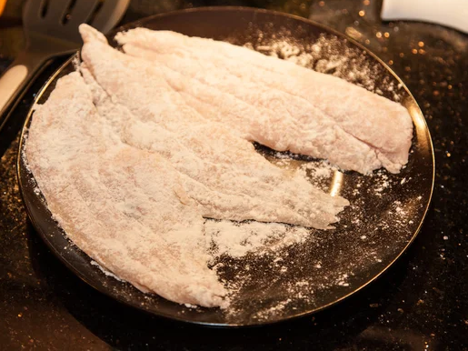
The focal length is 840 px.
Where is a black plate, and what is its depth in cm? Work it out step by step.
Pixel: (323, 251)
Endpoints: (47, 244), (433, 153)
Size in pixels = √((433 - 47)² + (244 - 153)²) = 397 px
True size ≈ 25.3 cm
Distance from the camera = focal length · true size / size in pixels = 840 · 25.3 / 397 = 53.5 cm
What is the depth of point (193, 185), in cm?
55.1
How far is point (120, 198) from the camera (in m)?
0.543
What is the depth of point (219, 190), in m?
0.551
